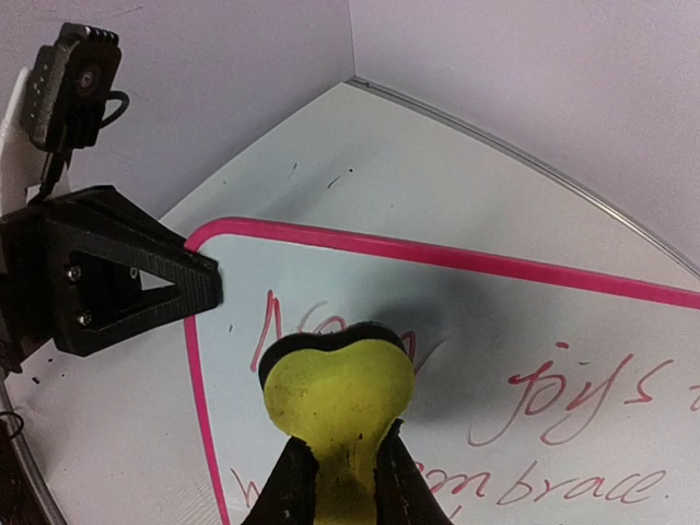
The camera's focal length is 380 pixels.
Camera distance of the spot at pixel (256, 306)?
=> 5.8 inches.
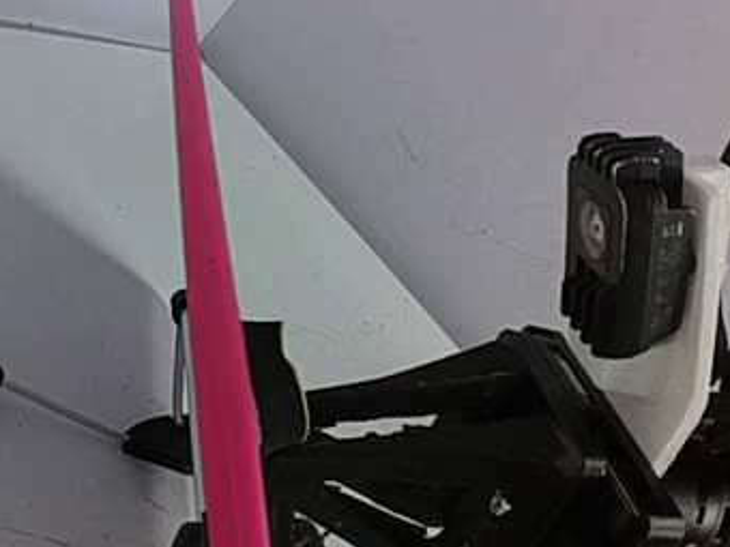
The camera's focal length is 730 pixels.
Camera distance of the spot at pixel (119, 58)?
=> 28.6 inches.
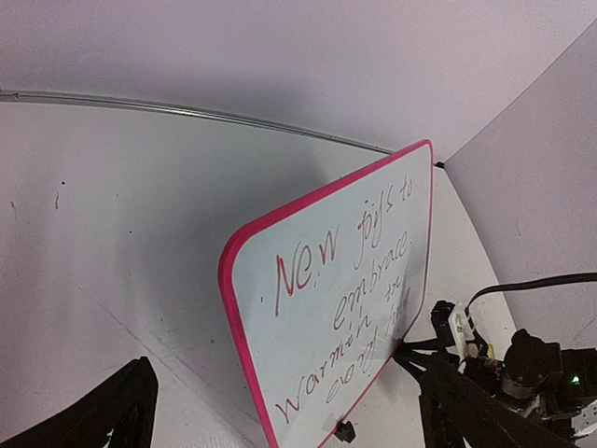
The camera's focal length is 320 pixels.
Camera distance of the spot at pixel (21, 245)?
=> 11.0 inches.
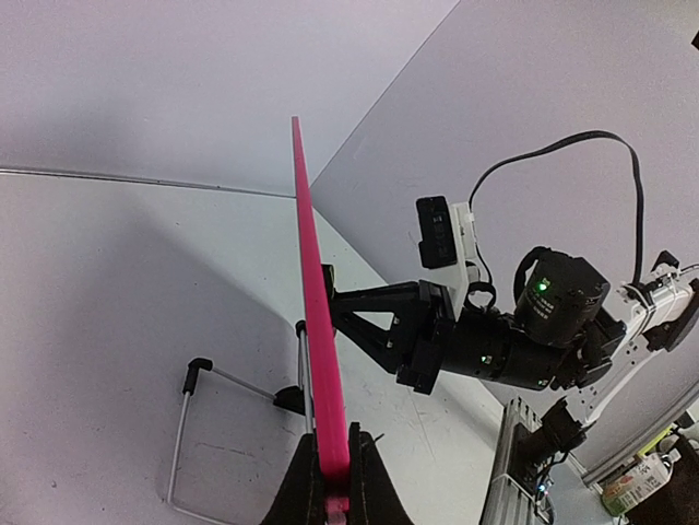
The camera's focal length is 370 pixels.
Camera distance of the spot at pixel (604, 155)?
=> 25.1 inches.
